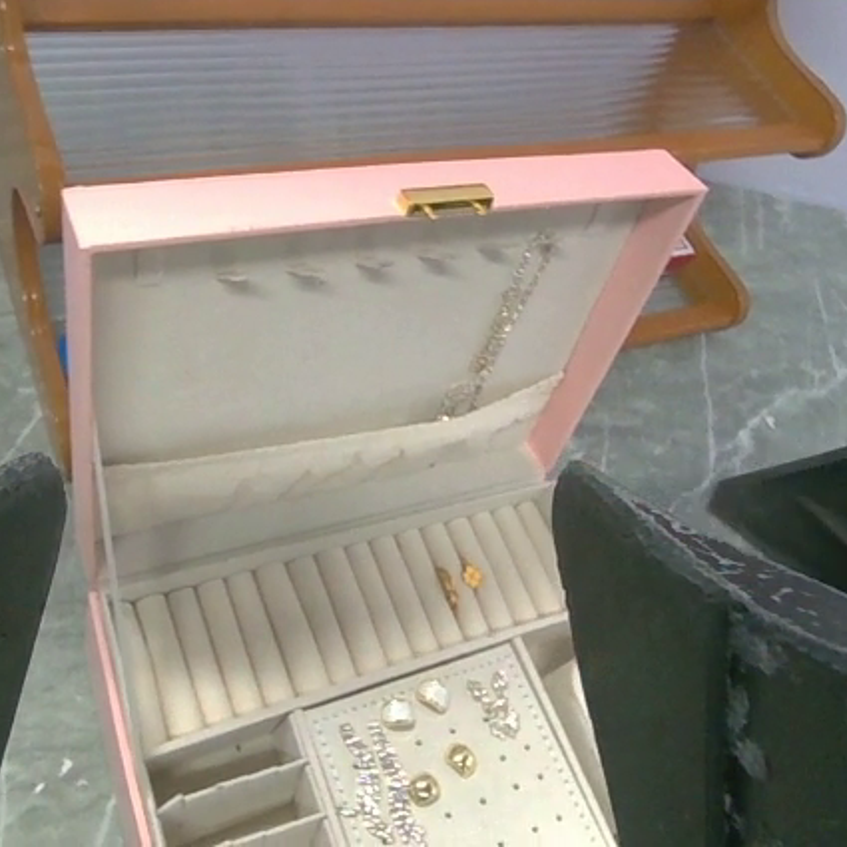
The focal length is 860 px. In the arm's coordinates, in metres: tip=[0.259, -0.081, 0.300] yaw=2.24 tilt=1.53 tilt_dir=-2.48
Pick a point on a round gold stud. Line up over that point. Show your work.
Round gold stud: at (421, 788)
Spot straight below the gripper: (161, 756)
Gap right in the image ≈ 0.101 m
Gap up in the image ≈ -0.005 m
Image right, in the arm's axes = (cos(yaw), sin(yaw)) = (cos(2.24), sin(2.24)) = (-0.620, 0.784)
Image up, in the arm's axes = (-sin(yaw), cos(yaw)) = (-0.784, -0.620)
Move = gap right * image right + gap up * image up = 0.101 * (-0.620, 0.784) + (-0.005) * (-0.784, -0.620) = (-0.059, 0.082) m
Goal = tip + move = (0.259, -0.081) + (-0.059, 0.082) = (0.200, 0.001) m
Length of the move = sqrt((-0.059)^2 + 0.082^2) = 0.101 m
Already lined up (within 0.02 m)? 0.101 >= 0.02, so no
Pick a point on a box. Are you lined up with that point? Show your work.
Box: at (351, 327)
Spot straight below the gripper: (161, 756)
Gap right in the image ≈ 0.042 m
Gap up in the image ≈ 0.132 m
Image right, in the arm's axes = (cos(yaw), sin(yaw)) = (cos(2.24), sin(2.24)) = (-0.620, 0.784)
Image up, in the arm's axes = (-sin(yaw), cos(yaw)) = (-0.784, -0.620)
Move = gap right * image right + gap up * image up = 0.042 * (-0.620, 0.784) + 0.132 * (-0.784, -0.620) = (-0.130, -0.049) m
Goal = tip + move = (0.259, -0.081) + (-0.130, -0.049) = (0.129, -0.130) m
Length of the move = sqrt((-0.130)^2 + (-0.049)^2) = 0.139 m
Lined up (within 0.02 m)? 0.139 >= 0.02, so no
